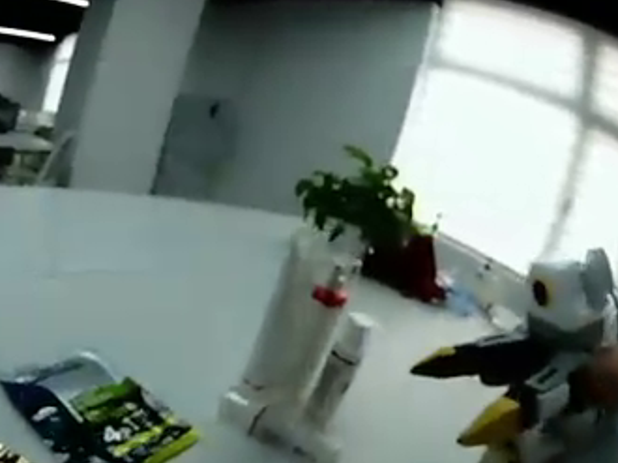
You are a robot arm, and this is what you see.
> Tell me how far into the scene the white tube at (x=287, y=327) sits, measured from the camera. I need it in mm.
Approx. 350 millimeters
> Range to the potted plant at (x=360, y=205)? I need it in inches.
Approx. 44.1 inches
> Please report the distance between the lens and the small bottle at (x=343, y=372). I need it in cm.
Approx. 36.9 centimeters
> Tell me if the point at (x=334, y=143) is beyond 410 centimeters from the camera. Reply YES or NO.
NO
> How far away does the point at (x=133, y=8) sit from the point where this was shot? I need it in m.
Approx. 2.443 meters
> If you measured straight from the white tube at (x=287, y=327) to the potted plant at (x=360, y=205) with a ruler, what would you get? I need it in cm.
Approx. 80.4 centimeters
